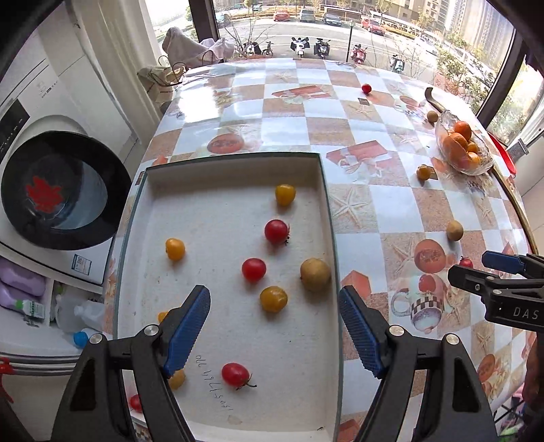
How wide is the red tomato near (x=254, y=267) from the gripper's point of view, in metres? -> 0.022 m.
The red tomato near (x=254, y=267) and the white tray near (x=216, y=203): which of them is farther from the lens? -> The white tray.
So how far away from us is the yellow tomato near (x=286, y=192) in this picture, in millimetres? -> 208 mm.
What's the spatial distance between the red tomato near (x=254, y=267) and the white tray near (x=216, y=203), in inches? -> 3.6 in.
